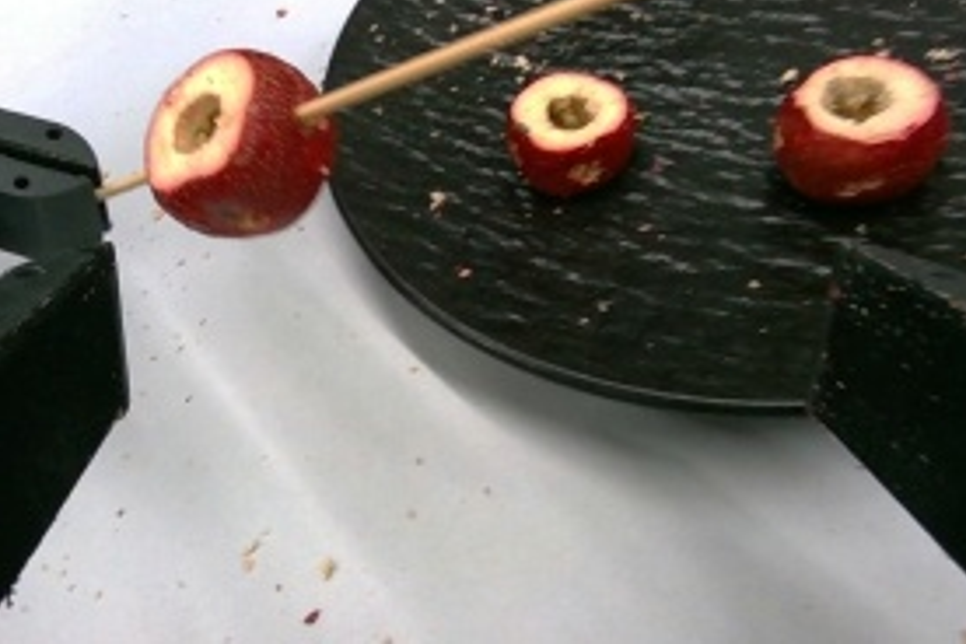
If the robot picked up the fruit at <239, 159>, it would carry it to the black plate at <642, 288> by moving it to the right in the frame.
The vertical direction in the picture that takes the fruit at <239, 159> to the black plate at <642, 288> is down.
